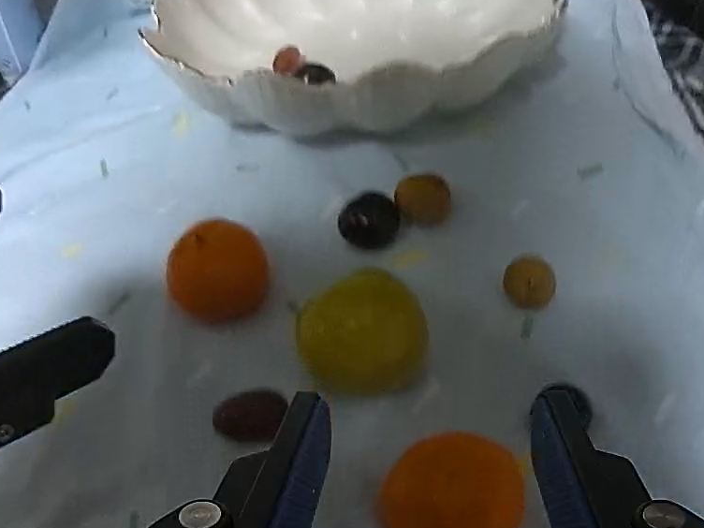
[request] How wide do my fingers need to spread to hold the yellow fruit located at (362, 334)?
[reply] ~1.8 inches
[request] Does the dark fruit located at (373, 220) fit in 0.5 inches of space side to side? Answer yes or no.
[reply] no
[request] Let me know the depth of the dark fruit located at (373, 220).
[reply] ~10.1 inches
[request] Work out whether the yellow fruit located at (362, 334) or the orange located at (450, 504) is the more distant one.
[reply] the yellow fruit
